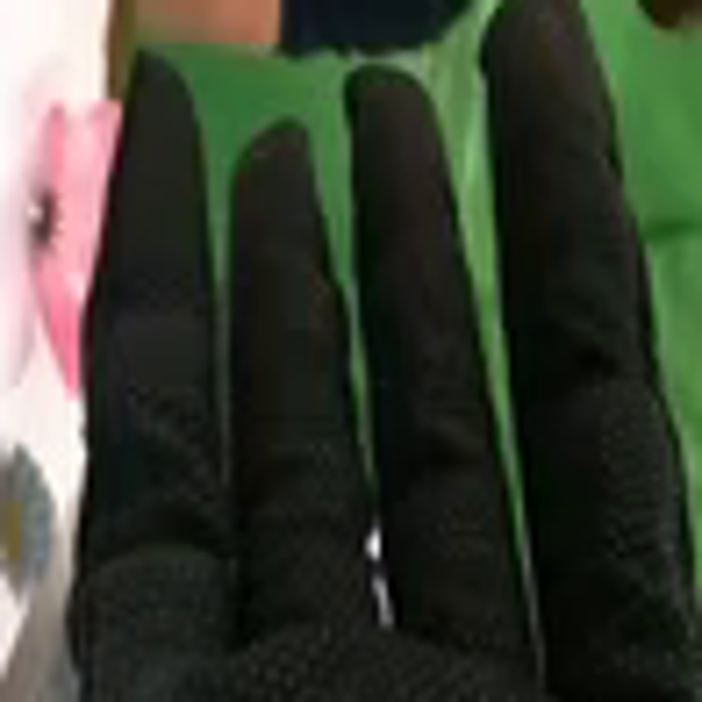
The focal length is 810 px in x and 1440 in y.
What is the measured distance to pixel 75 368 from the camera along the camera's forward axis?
1.180ft

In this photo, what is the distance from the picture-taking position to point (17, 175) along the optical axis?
33.0 cm

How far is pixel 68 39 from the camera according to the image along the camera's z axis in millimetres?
371

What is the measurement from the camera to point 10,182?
32.1 cm

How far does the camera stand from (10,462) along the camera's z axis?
336 mm

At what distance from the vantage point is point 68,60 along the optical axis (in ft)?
1.23

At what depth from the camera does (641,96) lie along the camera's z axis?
146.2cm
